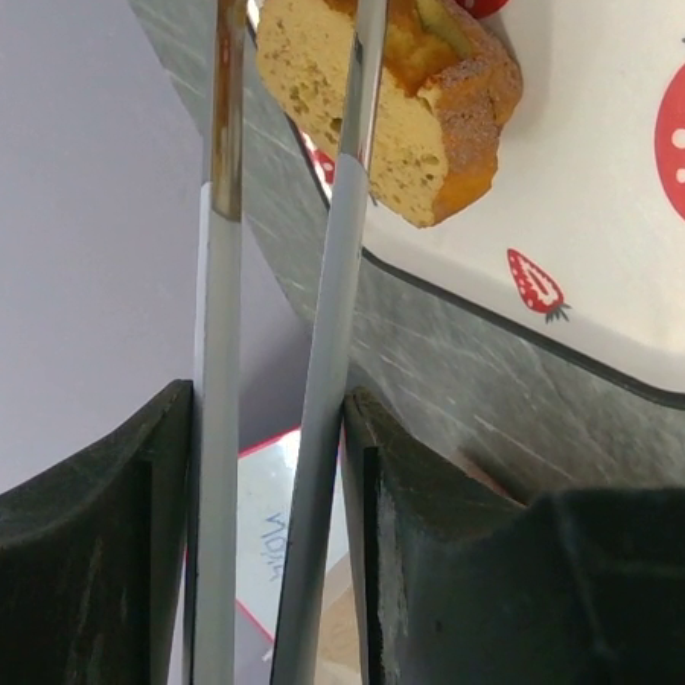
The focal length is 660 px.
> From the camera's view, which way should the thin metal rod at pixel (341, 250) be slid if it is meant to get closer to the brown speckled loaf chunk at pixel (449, 82) sideways: right or left?
A. left
B. right
B. right
> Suppose a hand presses on the camera-view right side of the brown speckled loaf chunk at pixel (449, 82) and shoves it sideways; will the brown speckled loaf chunk at pixel (449, 82) go toward the gripper or away from the gripper?
A. away from the gripper
B. toward the gripper
B. toward the gripper
